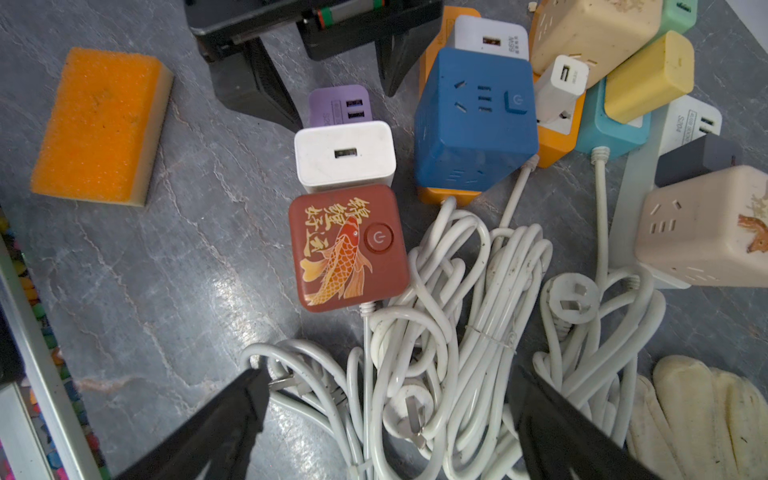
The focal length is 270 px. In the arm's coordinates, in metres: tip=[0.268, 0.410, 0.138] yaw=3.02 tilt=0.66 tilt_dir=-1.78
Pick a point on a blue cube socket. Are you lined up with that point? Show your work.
Blue cube socket: pixel (473, 121)
Where the gripper would land if lowered straight down: (376, 342)
Gap right in the image ~ 0.048 m
Gap up in the image ~ 0.118 m
Image right, in the arm's axes = (cos(yaw), sin(yaw)) = (cos(3.02), sin(3.02)) = (-0.993, 0.121)
Image up, in the arm's axes = (-sin(yaw), cos(yaw)) = (-0.121, -0.993)
Move = gap right * image right + gap up * image up = 0.048 * (-0.993, 0.121) + 0.118 * (-0.121, -0.993) = (-0.062, -0.111) m
Goal = tip + move = (0.268, 0.410) + (-0.062, -0.111) = (0.206, 0.299) m
Distance to move = sqrt((-0.062)**2 + (-0.111)**2) = 0.127 m
Lined up (within 0.02 m)? 0.127 >= 0.02, so no
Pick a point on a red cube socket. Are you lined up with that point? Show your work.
Red cube socket: pixel (347, 247)
Where the gripper would land if lowered straight down: (376, 342)
Gap right in the image ~ -0.017 m
Gap up in the image ~ 0.052 m
Image right, in the arm's axes = (cos(yaw), sin(yaw)) = (cos(3.02), sin(3.02)) = (-0.993, 0.121)
Image up, in the arm's axes = (-sin(yaw), cos(yaw)) = (-0.121, -0.993)
Move = gap right * image right + gap up * image up = -0.017 * (-0.993, 0.121) + 0.052 * (-0.121, -0.993) = (0.011, -0.054) m
Goal = tip + move = (0.268, 0.410) + (0.011, -0.054) = (0.279, 0.356) m
Distance to move = sqrt(0.011**2 + (-0.054)**2) = 0.055 m
Lined up (within 0.02 m)? 0.055 >= 0.02, so no
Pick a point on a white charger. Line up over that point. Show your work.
White charger: pixel (345, 157)
Where the gripper would land if lowered straight down: (376, 342)
Gap right in the image ~ -0.021 m
Gap up in the image ~ 0.097 m
Image right, in the arm's axes = (cos(yaw), sin(yaw)) = (cos(3.02), sin(3.02)) = (-0.993, 0.121)
Image up, in the arm's axes = (-sin(yaw), cos(yaw)) = (-0.121, -0.993)
Move = gap right * image right + gap up * image up = -0.021 * (-0.993, 0.121) + 0.097 * (-0.121, -0.993) = (0.009, -0.099) m
Goal = tip + move = (0.268, 0.410) + (0.009, -0.099) = (0.277, 0.311) m
Distance to move = sqrt(0.009**2 + (-0.099)**2) = 0.099 m
Lined up to begin with (within 0.02 m)? 0.099 >= 0.02, so no
